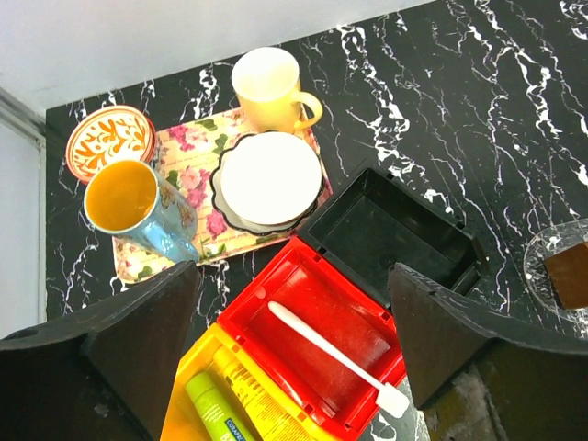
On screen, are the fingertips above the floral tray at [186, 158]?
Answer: no
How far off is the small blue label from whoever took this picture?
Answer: around 36.6 cm
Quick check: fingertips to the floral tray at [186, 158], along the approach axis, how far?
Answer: around 32.3 cm
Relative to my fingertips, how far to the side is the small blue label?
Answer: 6.5 cm to the left
